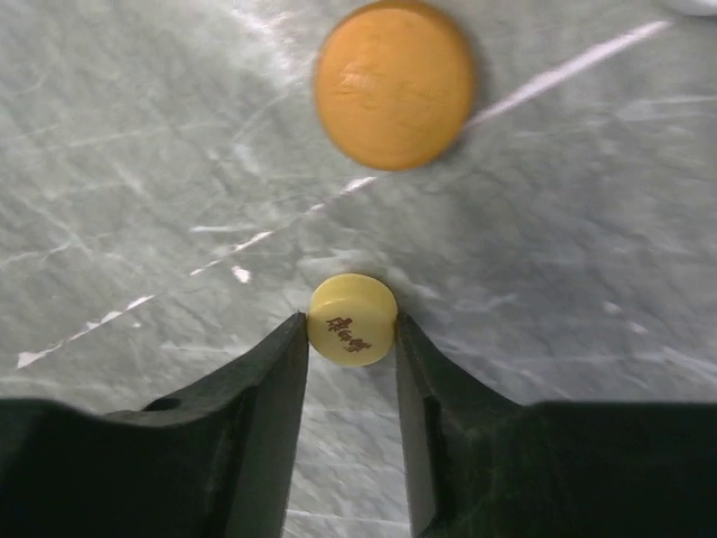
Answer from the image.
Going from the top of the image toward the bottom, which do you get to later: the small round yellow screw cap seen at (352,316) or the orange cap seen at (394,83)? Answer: the small round yellow screw cap
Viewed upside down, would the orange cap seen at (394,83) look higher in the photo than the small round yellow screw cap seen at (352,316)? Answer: no
